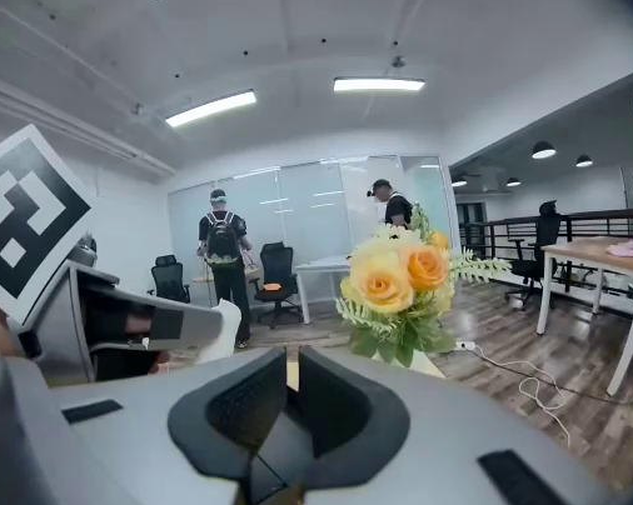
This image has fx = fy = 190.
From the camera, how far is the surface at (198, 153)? Its depth is about 284.7cm.
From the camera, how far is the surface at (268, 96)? Its depth is about 255.7cm.
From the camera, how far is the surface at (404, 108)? Its depth is about 305.6cm.
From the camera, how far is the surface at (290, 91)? Its depth is about 256.6cm.
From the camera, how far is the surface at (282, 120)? Its depth is about 293.9cm.
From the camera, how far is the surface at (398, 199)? Its depth is about 179.3cm.
